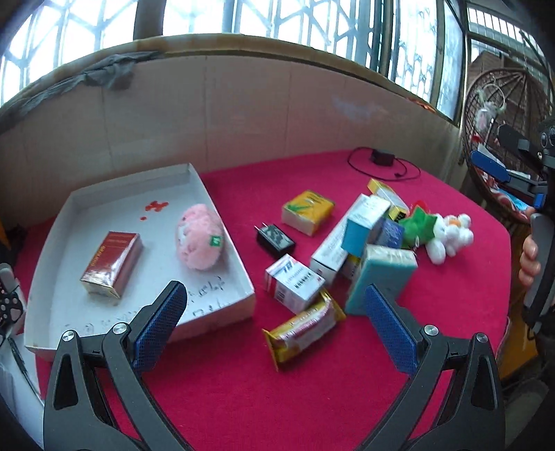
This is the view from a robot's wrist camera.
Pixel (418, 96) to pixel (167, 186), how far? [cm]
Roughly 125.4 cm
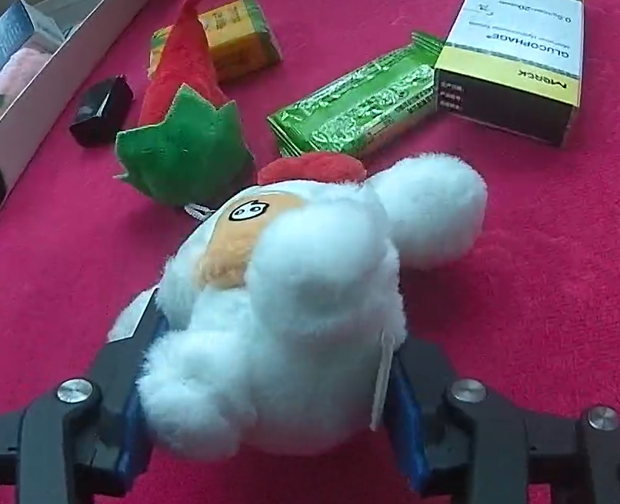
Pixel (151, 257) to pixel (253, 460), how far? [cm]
Roughly 10.3 cm
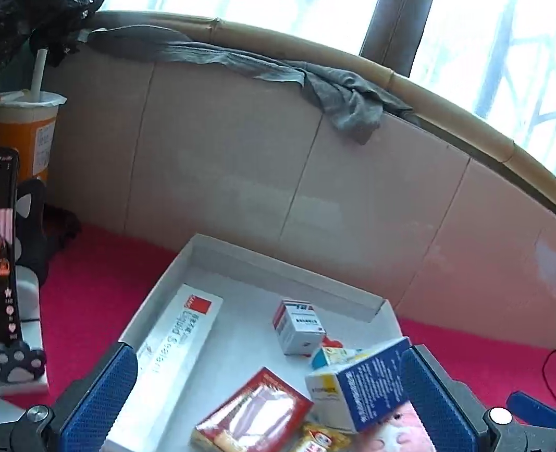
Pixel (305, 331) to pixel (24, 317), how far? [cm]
Roughly 25.4 cm
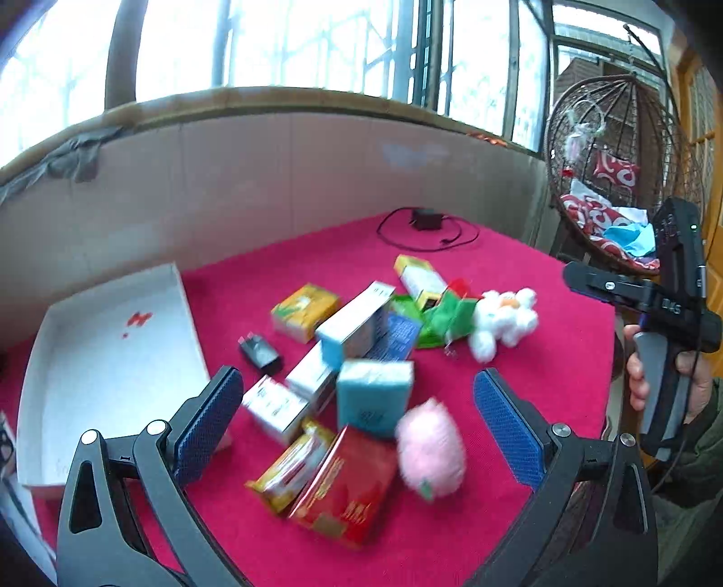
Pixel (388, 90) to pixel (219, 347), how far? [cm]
Roughly 95.0 cm
